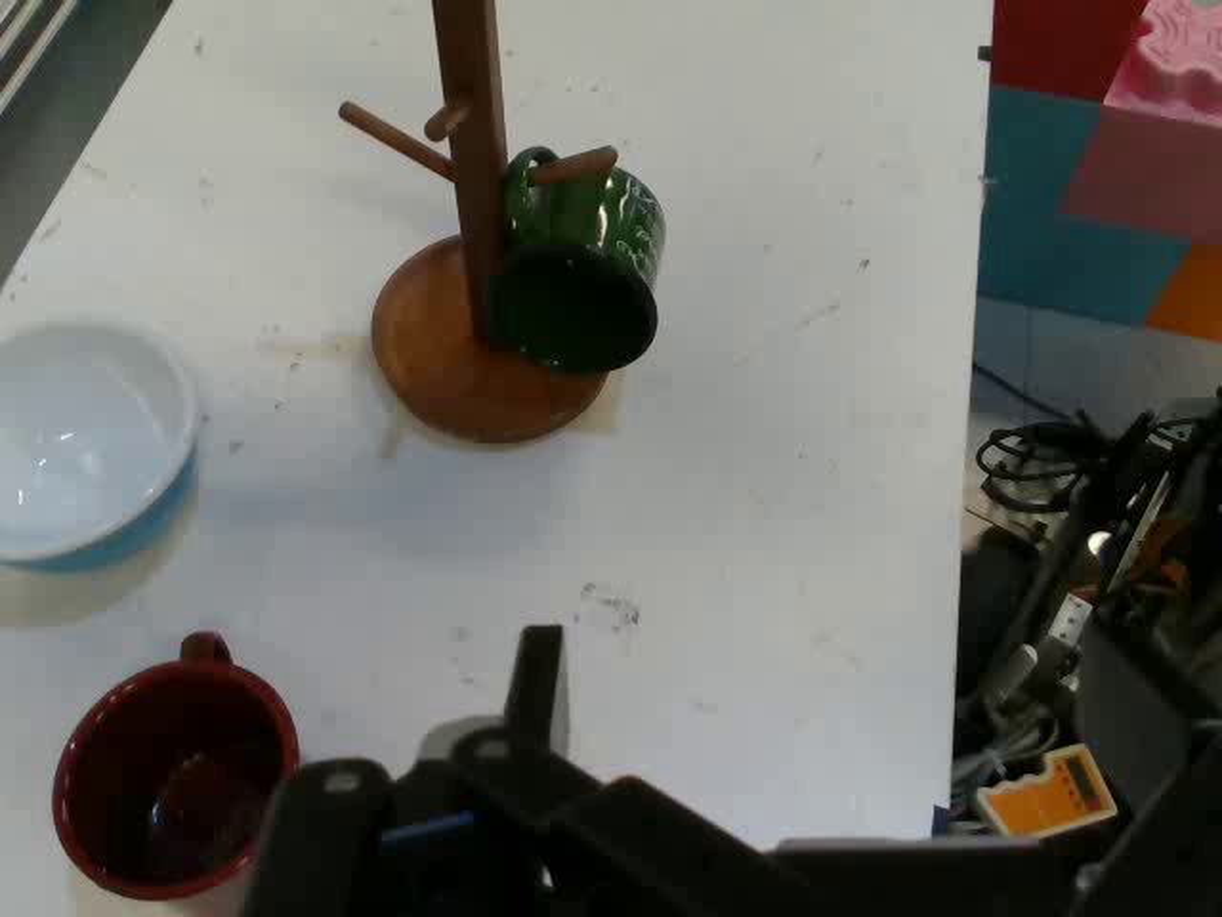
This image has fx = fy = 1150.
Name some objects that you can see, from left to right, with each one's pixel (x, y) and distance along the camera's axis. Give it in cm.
light blue bowl: [98, 421], 64.4 cm
dark red mug: [163, 789], 55.5 cm
wooden mug tree: [434, 342], 68.8 cm
green mug: [571, 291], 60.7 cm
black cable: [1039, 449], 117.0 cm
pink plastic object: [1152, 159], 120.6 cm

